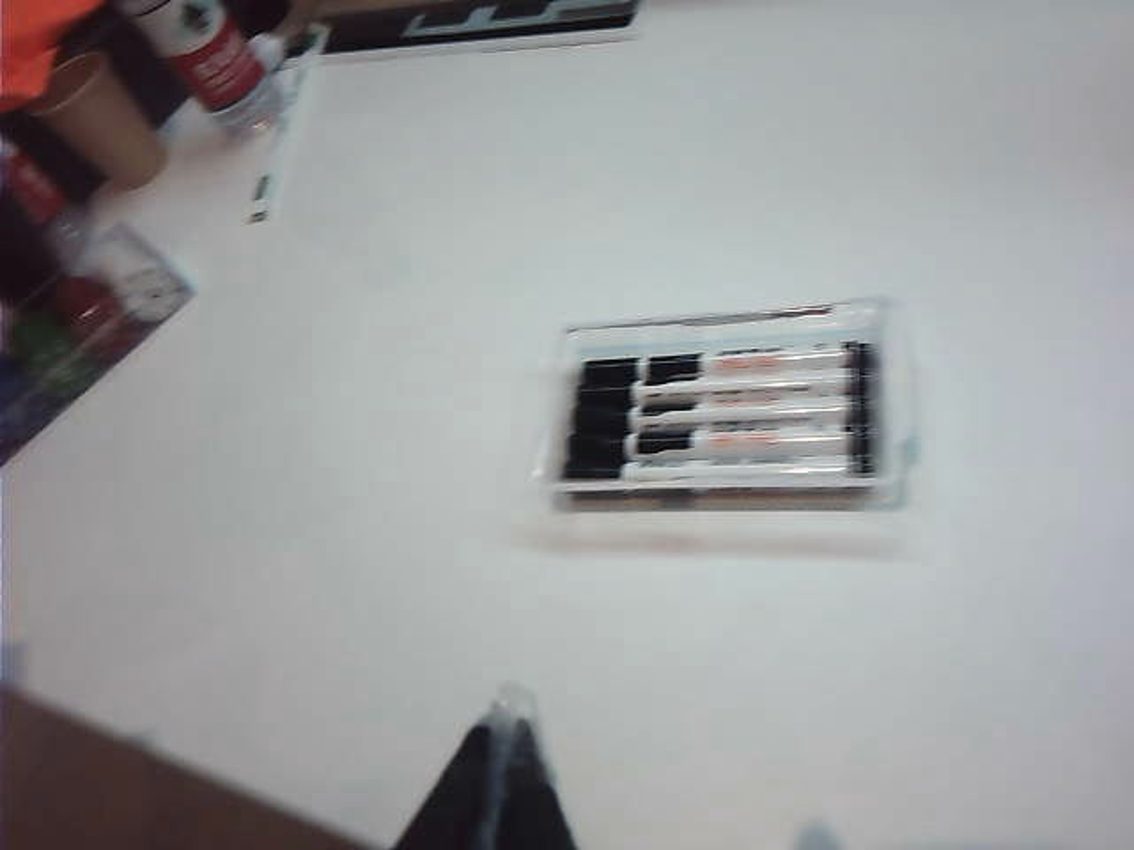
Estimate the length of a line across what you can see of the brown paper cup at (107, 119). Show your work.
Physical size: about 6.4 cm
Endpoints: (80, 152), (129, 93)
Size in the image = sqrt((129 - 80)^2 + (152 - 93)^2) = 77 px
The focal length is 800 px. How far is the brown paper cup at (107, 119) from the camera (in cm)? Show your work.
Distance from the camera = focal length * physical size / size in the image = 800 * 6.4 / 77 = 66.5 cm
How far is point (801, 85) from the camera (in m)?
0.52
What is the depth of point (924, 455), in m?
0.36
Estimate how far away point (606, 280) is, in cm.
48.4
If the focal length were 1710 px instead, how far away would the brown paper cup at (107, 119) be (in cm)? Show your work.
Distance from the camera = focal length * physical size / size in the image = 1710 * 6.4 / 77 = 142.1 cm
